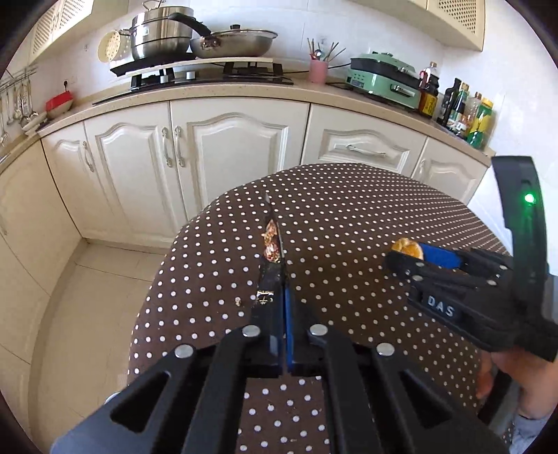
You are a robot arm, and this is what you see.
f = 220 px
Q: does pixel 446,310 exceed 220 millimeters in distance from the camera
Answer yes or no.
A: no
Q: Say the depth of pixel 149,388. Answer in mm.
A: 47
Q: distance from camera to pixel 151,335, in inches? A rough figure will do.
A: 5
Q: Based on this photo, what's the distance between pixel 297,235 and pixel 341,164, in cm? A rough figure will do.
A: 19
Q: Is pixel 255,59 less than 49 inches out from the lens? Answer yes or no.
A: yes
